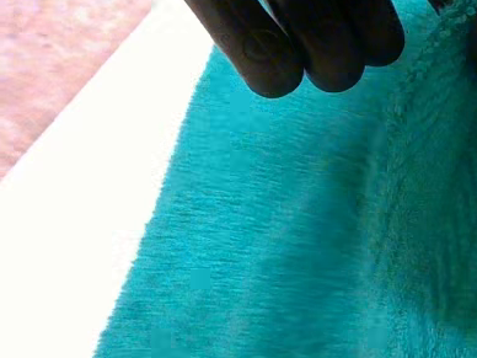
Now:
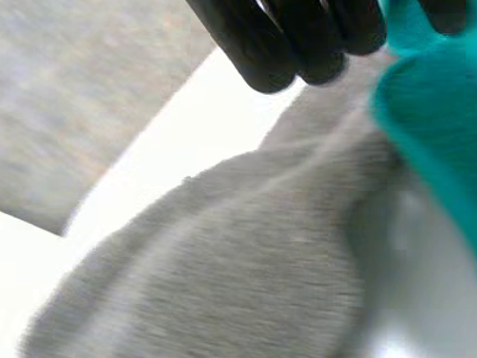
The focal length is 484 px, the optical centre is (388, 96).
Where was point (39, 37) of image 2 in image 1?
out of view
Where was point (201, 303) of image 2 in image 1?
out of view
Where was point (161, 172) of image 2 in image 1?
out of view
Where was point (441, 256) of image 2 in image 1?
out of view
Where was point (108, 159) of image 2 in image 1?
out of view
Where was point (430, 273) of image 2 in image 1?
out of view
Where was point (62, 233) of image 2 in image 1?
out of view
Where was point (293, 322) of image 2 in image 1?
out of view
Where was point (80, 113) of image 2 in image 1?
out of view
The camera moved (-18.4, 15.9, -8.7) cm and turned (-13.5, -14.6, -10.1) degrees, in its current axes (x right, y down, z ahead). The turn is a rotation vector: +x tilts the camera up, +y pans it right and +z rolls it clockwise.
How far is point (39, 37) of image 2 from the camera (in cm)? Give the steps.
In image 1: out of view, so can't triangulate
Depth ≈ 51.0 cm
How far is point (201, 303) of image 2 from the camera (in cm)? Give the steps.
In image 1: out of view, so can't triangulate
Depth ≈ 17.7 cm
